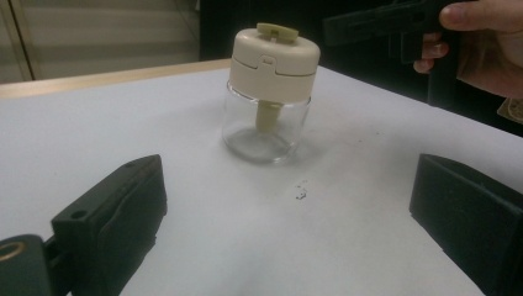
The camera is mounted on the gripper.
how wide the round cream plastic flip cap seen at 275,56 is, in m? 0.072 meters or so.
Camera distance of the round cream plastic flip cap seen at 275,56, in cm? Estimated at 21.4 centimeters.
